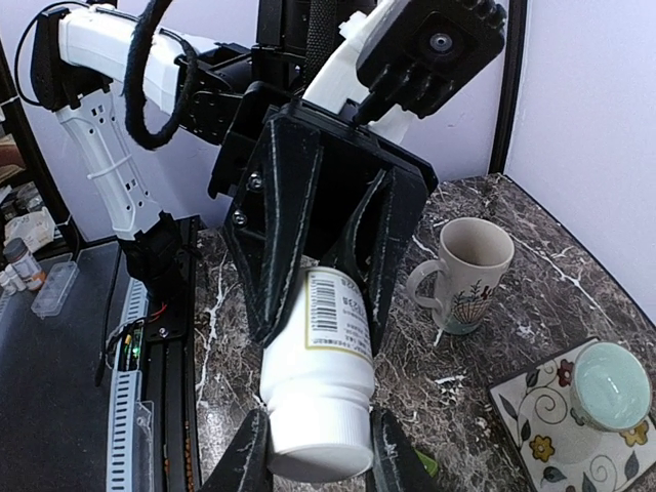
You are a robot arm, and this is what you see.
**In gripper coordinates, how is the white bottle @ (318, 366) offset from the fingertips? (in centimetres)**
left: 0.0 cm; up: 2.2 cm; forward: 0.3 cm

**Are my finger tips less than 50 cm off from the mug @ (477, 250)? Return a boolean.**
true

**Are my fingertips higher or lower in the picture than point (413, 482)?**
higher

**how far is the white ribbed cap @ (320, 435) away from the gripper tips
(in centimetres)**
2.0 cm

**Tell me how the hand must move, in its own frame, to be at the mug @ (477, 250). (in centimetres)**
right: 20.1 cm; down: 9.7 cm; forward: 31.4 cm

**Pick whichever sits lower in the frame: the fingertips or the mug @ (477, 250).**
the fingertips

